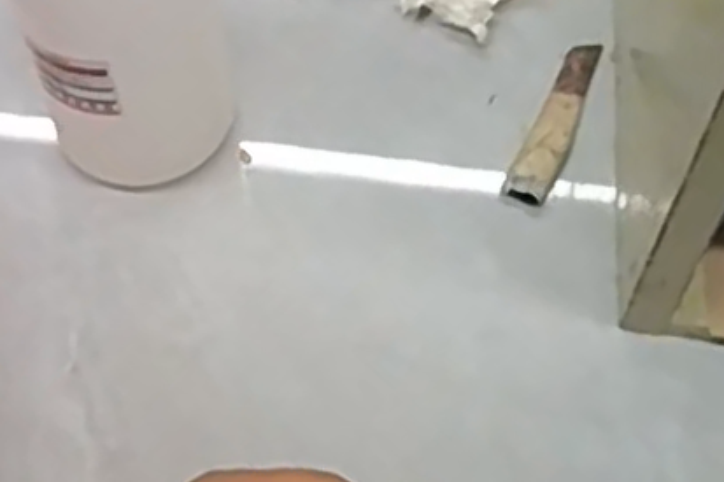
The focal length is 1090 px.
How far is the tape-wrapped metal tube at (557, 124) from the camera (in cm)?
58.8
